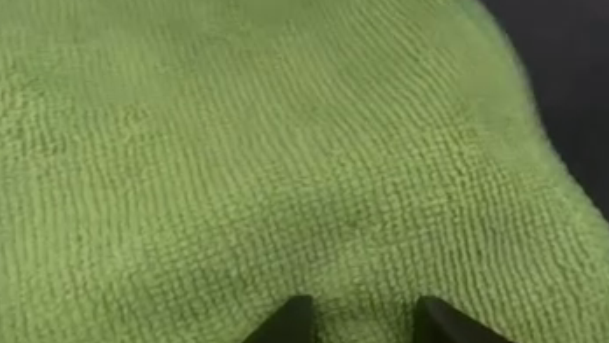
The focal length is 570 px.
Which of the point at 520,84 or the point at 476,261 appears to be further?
the point at 520,84

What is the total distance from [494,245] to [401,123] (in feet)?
0.113

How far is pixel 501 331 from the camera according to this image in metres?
0.109

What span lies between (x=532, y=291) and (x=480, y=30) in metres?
0.070

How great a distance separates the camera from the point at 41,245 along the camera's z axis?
0.362ft

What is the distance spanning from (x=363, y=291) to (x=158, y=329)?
0.040 metres

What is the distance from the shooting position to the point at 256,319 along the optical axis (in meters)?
0.107

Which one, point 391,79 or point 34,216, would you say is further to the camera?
point 391,79

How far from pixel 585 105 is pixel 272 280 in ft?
0.307

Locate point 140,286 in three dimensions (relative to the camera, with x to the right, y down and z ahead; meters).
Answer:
(-0.031, 0.022, 0.107)

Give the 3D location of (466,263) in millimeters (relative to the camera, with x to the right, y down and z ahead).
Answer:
(33, 19, 115)

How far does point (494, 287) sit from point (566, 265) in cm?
1.6

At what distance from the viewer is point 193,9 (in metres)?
0.144

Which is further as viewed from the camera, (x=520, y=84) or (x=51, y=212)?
(x=520, y=84)

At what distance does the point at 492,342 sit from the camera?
3.20 inches

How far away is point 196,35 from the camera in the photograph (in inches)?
5.52

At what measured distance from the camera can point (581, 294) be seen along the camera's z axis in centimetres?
11.3

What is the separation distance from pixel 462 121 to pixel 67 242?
0.089m

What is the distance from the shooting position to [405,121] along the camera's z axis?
0.429 feet

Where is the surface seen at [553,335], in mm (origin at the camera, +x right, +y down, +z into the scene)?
(50, 33, 109)

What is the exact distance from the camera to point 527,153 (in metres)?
0.129
